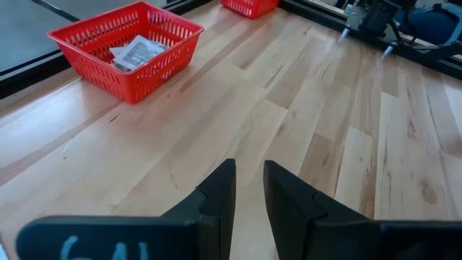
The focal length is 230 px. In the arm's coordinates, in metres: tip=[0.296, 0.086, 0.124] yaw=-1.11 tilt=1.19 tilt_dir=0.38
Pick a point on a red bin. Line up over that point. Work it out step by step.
Red bin: at (85, 39)
Going straight down, the gripper lands: below the image
Error right in the image ≈ -0.188 m
Error up in the image ≈ 0.226 m
Image right, in the arm's axes = (cos(yaw), sin(yaw)) = (cos(-1.11), sin(-1.11)) = (0.445, -0.896)
Image up, in the arm's axes = (-sin(yaw), cos(yaw)) = (0.896, 0.445)
Move = error right × image right + error up × image up = -0.188 × (0.445, -0.896) + 0.226 × (0.896, 0.445) = (0.119, 0.269) m
Target = tip + move = (0.296, 0.086) + (0.119, 0.269) = (0.415, 0.355) m
Length of the move = √(0.119² + 0.269²) = 0.294 m
Lined up to begin with (within 0.02 m)? 0.294 ≥ 0.02, so no
